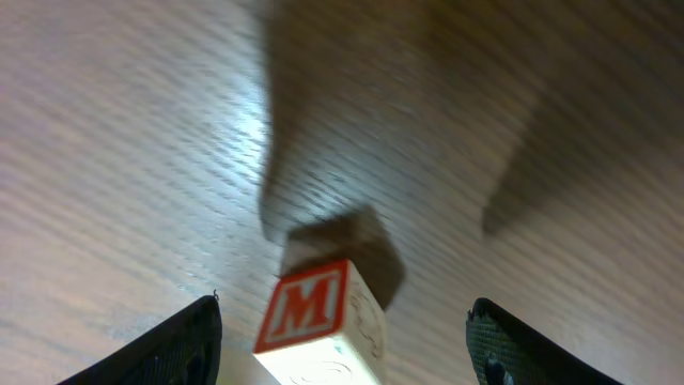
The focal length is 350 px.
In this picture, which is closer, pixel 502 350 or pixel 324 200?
pixel 502 350

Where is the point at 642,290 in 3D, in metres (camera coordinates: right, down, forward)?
(0.098, 0.032, 0.113)

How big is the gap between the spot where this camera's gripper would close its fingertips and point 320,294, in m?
0.01

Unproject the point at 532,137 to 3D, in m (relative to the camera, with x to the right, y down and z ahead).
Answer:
(0.049, -0.014, 0.090)

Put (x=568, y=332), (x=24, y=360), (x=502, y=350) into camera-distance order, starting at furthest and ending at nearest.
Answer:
(x=24, y=360)
(x=568, y=332)
(x=502, y=350)

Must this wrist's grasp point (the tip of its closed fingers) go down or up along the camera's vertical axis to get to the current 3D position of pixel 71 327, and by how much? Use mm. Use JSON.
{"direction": "down", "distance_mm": 26}

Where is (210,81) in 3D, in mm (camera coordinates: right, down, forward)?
(-35, -29, 90)

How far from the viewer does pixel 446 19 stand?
0.08 metres

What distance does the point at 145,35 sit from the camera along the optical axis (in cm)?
8.6

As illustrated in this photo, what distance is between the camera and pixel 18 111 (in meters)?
0.10

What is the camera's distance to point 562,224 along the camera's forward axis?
10.3 centimetres

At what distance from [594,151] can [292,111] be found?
0.263 feet

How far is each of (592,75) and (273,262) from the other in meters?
0.11

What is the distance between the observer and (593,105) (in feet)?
0.28

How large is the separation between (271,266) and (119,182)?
0.06 metres

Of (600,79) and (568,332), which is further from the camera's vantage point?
(568,332)

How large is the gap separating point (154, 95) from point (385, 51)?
0.06m

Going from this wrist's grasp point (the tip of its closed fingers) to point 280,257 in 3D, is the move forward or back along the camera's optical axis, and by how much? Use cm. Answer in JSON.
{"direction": "forward", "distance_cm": 2.4}

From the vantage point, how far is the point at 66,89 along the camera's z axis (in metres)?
0.10

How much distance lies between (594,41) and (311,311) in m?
0.10

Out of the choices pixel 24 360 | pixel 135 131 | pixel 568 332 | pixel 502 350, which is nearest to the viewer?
pixel 502 350

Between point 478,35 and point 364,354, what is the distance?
8.9cm

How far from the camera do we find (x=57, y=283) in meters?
0.14

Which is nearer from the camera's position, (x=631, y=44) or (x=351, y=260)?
(x=631, y=44)

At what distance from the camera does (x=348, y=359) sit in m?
0.10

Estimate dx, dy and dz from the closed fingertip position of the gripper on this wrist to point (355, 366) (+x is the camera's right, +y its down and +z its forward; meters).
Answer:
(0.004, 0.015, 0.002)

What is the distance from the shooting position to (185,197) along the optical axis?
11.0cm
